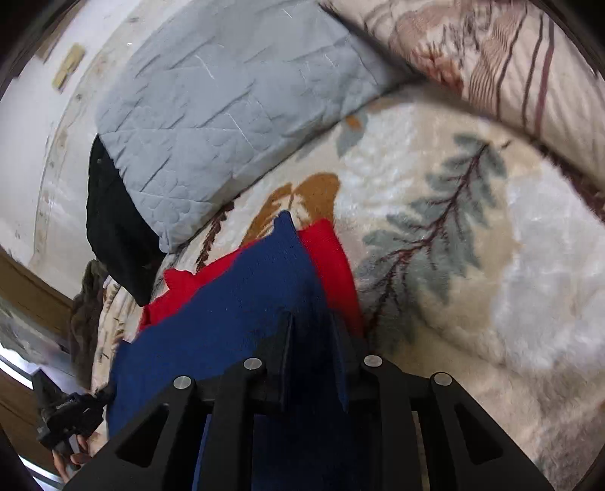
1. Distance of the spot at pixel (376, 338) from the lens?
10.9 cm
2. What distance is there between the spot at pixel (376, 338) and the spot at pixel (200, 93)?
31.8 cm
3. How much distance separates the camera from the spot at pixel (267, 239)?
16.8 cm
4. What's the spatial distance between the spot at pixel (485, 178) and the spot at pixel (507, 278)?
6.0 cm
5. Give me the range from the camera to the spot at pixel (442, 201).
11.5 cm
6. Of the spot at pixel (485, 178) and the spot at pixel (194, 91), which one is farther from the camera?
The spot at pixel (194, 91)
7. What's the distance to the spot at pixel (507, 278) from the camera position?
7.0 cm
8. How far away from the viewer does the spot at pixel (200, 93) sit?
21.6 cm
